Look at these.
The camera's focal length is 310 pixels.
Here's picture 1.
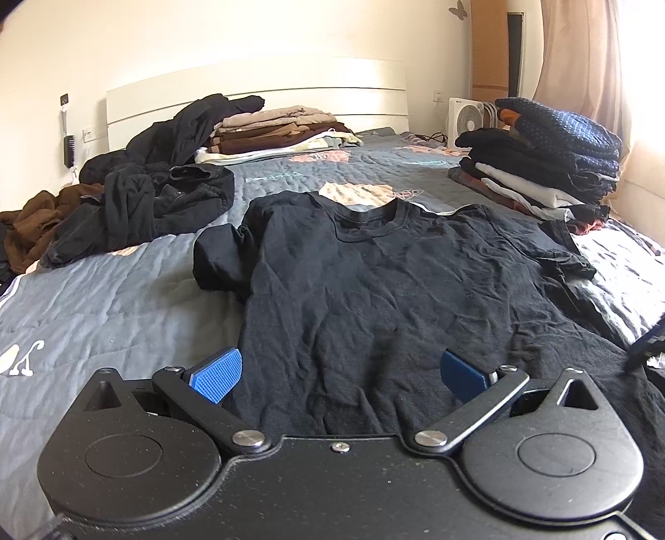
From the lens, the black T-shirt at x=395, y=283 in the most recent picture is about 0.396 meters away.
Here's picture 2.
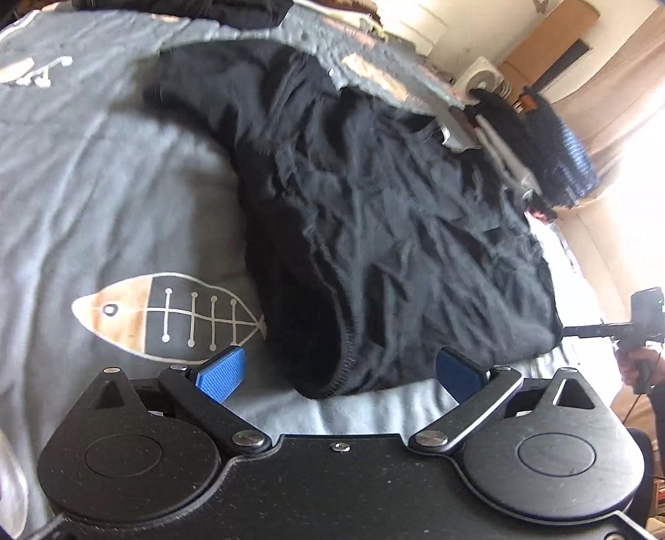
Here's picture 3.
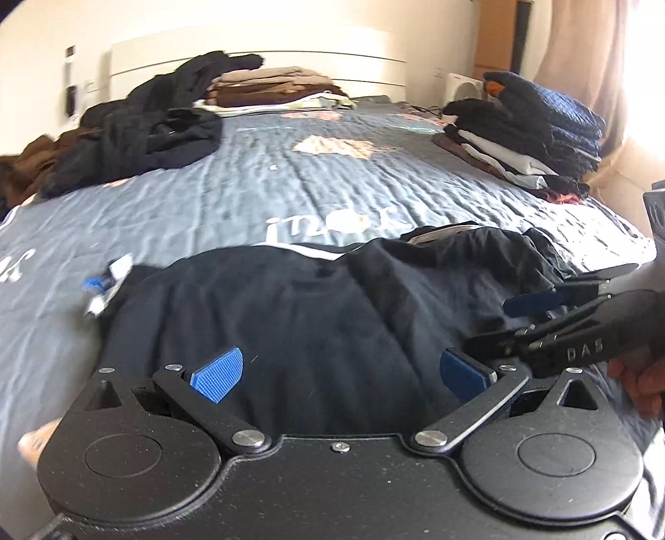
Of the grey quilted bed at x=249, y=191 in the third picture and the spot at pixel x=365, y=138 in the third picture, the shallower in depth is the grey quilted bed at x=249, y=191 in the third picture.
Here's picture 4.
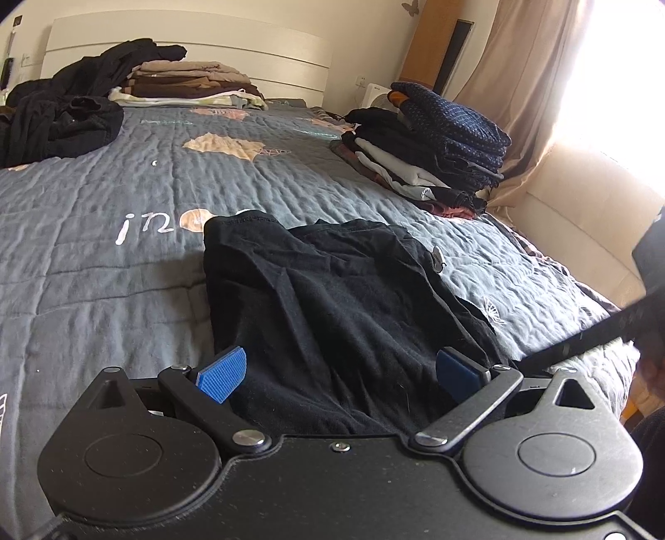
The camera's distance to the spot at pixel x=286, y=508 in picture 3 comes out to 0.043 meters.
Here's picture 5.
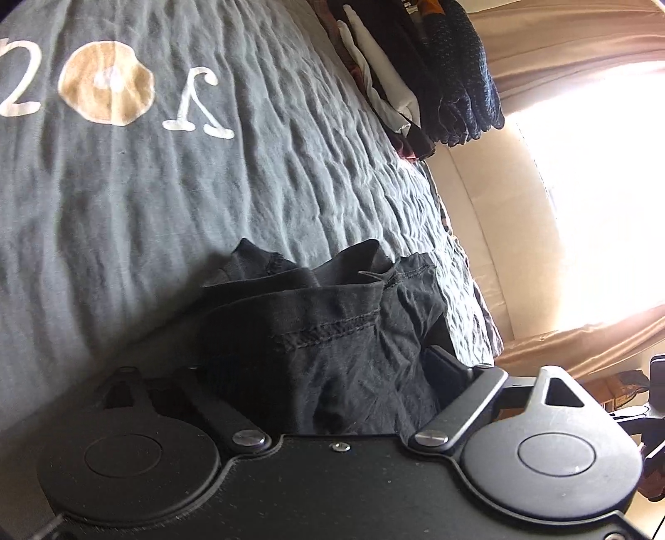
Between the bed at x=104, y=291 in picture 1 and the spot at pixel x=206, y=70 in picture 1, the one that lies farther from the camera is the spot at pixel x=206, y=70 in picture 1.
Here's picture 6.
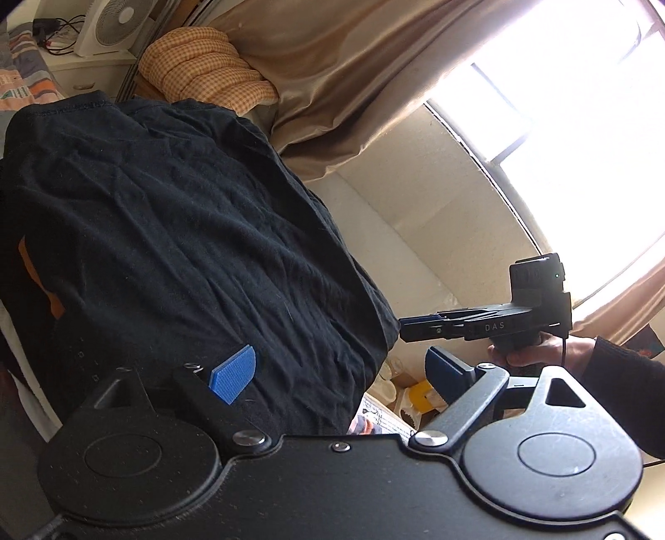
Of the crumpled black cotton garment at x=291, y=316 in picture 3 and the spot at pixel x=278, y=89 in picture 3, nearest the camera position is the crumpled black cotton garment at x=291, y=316 in picture 3.
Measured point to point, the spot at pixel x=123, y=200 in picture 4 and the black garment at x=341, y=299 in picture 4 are 0.358 meters apart.
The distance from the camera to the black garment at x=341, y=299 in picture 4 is 0.296 meters.
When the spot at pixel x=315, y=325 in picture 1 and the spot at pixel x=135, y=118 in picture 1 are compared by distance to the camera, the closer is the spot at pixel x=315, y=325 in picture 1.
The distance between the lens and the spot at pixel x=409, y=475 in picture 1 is 0.048 meters.
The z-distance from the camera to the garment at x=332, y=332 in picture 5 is 0.110 meters.
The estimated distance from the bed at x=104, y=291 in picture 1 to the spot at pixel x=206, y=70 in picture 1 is 1.443 meters.
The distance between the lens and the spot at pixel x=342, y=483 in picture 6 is 0.050 meters.
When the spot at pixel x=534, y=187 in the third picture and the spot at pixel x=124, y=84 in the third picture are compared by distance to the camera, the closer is the spot at pixel x=534, y=187 in the third picture.
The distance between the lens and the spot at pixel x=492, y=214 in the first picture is 0.526 meters.
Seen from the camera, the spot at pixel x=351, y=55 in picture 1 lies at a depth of 1.490 meters.
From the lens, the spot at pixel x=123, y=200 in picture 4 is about 0.371 meters away.
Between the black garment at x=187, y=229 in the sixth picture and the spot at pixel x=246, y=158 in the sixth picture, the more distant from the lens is the spot at pixel x=246, y=158 in the sixth picture.
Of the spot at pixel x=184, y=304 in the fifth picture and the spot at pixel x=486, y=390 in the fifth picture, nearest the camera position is the spot at pixel x=486, y=390 in the fifth picture.
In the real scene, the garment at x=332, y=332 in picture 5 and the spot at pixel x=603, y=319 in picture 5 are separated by 1.461 meters, point to point.
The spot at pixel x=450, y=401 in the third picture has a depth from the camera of 0.196 meters.
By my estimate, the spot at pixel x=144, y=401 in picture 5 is 0.067 meters from the camera.
